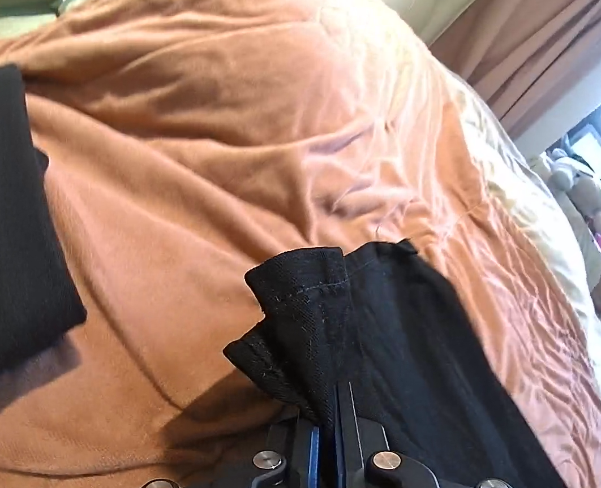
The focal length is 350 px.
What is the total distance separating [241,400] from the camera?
0.175 metres

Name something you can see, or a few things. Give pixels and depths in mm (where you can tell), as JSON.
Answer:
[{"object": "bed", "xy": [217, 122], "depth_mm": 267}, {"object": "black pants", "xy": [376, 326]}, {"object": "rumpled orange-brown blanket", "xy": [183, 202], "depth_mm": 238}]

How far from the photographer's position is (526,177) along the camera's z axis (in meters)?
0.918

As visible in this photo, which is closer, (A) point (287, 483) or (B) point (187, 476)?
(A) point (287, 483)

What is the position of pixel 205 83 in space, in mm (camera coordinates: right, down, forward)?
(-76, -130, 252)

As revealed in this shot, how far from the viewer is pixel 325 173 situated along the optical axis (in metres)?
0.302

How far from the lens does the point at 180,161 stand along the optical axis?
0.839 ft

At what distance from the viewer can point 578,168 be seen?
106.2 cm

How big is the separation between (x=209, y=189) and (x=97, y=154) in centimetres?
9.1

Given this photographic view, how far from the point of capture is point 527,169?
92.1 centimetres

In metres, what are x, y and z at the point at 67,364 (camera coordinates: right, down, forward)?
(-0.116, 0.054, 0.136)

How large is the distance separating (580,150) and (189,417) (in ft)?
7.501

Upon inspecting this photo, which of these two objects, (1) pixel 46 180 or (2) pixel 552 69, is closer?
(1) pixel 46 180

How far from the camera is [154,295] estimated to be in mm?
188

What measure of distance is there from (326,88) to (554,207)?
974 millimetres

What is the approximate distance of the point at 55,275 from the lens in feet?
0.381

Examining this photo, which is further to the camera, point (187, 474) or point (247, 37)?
point (247, 37)

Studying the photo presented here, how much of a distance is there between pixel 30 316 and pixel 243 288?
140 mm
